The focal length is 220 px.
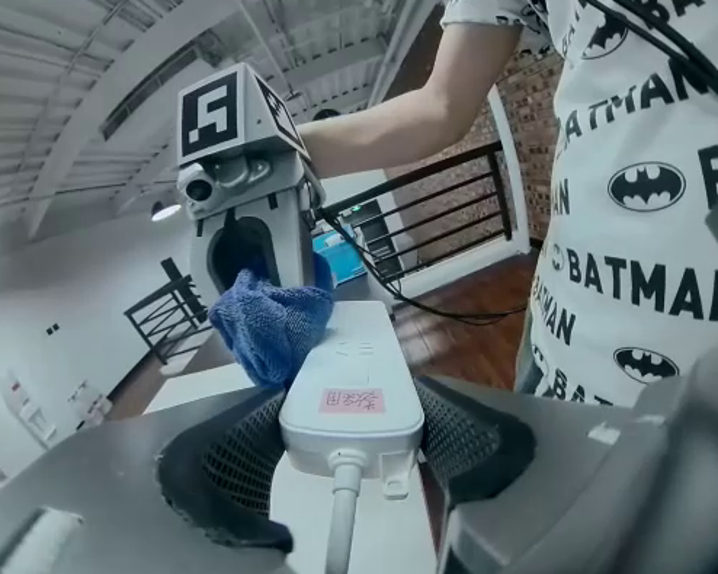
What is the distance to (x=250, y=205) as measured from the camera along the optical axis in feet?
0.43

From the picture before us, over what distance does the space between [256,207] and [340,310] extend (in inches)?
3.63

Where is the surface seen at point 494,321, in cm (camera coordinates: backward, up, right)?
(-125.2, -22.6, 83.6)

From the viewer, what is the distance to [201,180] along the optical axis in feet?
0.36

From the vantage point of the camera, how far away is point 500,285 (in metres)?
1.49

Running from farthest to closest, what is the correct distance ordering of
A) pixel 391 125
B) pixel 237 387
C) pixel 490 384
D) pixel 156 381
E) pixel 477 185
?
pixel 156 381 > pixel 477 185 > pixel 490 384 > pixel 237 387 > pixel 391 125

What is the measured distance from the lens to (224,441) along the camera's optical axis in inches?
2.03

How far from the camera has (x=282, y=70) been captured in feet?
6.66

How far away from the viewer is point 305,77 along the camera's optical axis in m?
2.15

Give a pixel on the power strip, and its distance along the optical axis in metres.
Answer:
(349, 388), 0.091 metres

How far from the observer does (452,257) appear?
184.1cm

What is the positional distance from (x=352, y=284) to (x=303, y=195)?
62.8cm

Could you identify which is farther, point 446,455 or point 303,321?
point 303,321

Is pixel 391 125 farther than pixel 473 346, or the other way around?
pixel 473 346

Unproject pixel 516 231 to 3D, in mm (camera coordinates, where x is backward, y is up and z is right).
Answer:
(-1646, 445, 1368)

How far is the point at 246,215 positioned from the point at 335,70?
355.4 cm

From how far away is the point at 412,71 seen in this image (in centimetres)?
204.0

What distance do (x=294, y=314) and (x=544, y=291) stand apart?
240 mm
